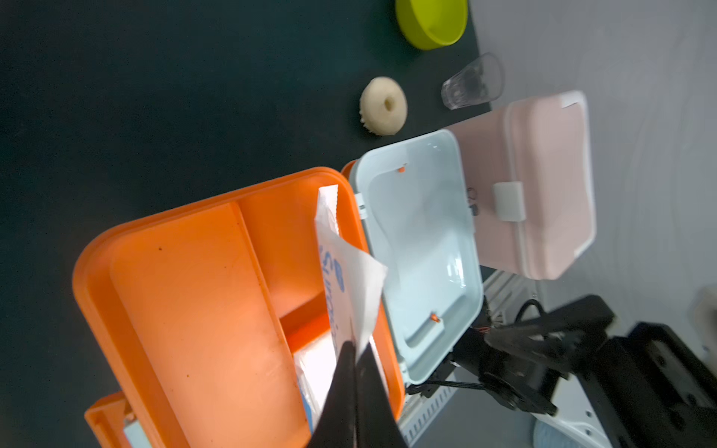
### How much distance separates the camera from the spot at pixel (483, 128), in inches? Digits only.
12.7

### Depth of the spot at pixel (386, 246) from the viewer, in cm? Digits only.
24.0

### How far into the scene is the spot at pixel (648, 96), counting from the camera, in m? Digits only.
0.357

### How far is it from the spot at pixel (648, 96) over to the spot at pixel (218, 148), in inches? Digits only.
22.7

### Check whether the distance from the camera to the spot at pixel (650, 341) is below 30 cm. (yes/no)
Yes

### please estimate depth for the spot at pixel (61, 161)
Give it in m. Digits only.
0.199

